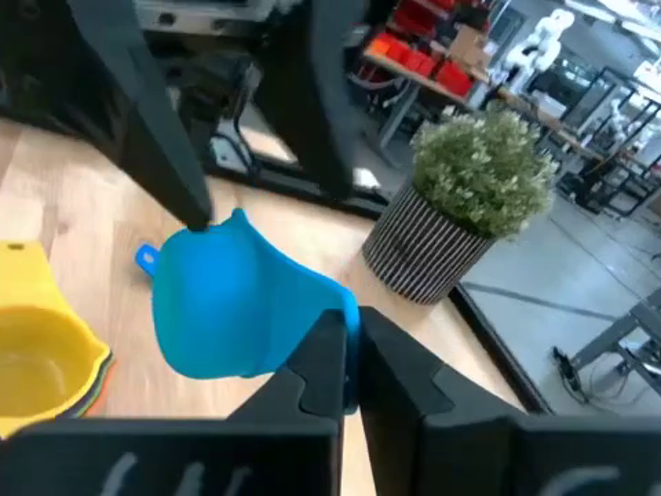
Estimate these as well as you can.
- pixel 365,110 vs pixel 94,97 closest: pixel 94,97
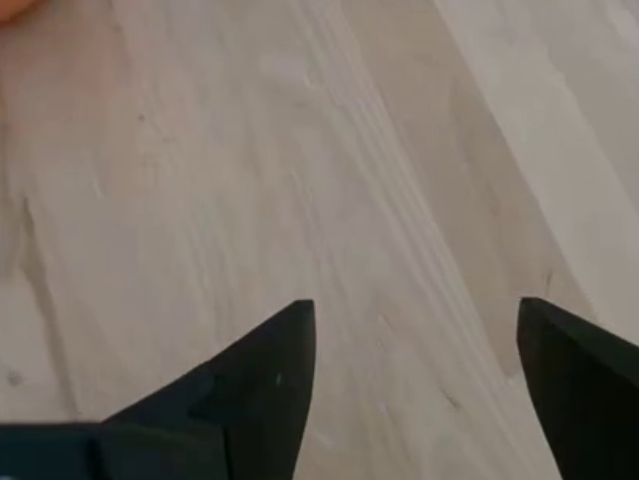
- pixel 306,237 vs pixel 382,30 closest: pixel 306,237
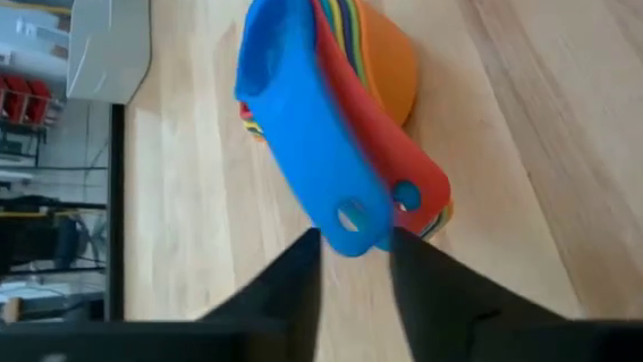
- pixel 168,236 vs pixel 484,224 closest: pixel 484,224
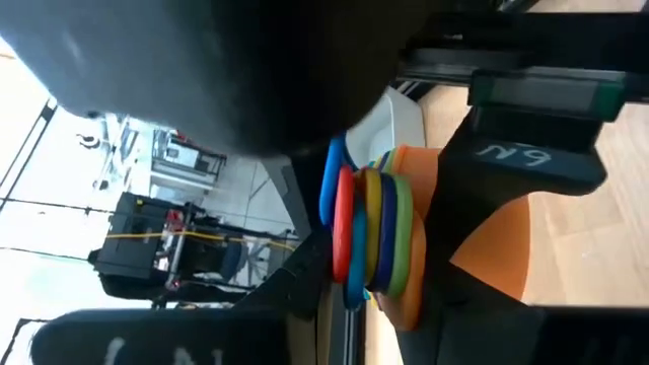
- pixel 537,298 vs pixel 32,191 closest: pixel 537,298
